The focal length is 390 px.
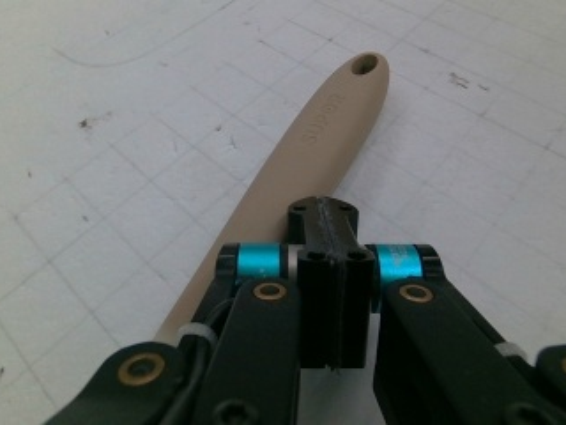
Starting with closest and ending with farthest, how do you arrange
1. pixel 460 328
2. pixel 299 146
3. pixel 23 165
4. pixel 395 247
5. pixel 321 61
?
pixel 460 328 → pixel 395 247 → pixel 299 146 → pixel 23 165 → pixel 321 61

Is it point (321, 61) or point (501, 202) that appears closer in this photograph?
point (501, 202)

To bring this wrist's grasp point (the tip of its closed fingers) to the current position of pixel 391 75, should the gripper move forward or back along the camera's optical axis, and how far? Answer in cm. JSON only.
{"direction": "forward", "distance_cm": 3.9}

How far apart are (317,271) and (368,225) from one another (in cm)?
5.1

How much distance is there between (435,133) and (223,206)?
79 millimetres

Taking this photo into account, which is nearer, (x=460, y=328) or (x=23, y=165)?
(x=460, y=328)

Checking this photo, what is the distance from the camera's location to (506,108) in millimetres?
141

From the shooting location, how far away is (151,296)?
0.110 m

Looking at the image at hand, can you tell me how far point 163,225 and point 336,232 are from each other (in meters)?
0.064

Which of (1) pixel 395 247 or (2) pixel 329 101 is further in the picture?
(2) pixel 329 101

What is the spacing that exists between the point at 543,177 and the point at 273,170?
3.53 inches

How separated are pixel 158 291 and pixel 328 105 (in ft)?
0.248

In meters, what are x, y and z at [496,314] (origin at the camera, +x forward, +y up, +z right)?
(0.103, -0.027, 0.057)

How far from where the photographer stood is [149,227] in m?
0.121

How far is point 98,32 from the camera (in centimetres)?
17.7

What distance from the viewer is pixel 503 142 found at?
0.436 feet

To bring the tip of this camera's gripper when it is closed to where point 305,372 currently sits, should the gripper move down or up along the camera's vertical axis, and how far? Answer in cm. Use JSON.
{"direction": "down", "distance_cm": 3.1}

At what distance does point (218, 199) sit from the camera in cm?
12.6

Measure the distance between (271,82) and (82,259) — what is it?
3.73 inches

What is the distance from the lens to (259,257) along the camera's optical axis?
7.7 cm

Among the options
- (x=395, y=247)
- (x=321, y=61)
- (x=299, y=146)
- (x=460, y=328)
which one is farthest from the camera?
(x=321, y=61)

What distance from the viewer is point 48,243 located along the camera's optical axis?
12.0cm

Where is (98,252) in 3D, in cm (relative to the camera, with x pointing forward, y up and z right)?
(11.8, -1.2, -5.7)

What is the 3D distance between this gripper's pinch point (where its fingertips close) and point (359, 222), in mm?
16

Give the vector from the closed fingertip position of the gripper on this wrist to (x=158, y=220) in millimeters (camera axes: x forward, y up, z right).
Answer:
(9, 5, -49)

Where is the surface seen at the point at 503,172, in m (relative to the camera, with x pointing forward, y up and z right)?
(0.126, 0.013, 0.073)

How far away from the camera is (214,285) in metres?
0.076
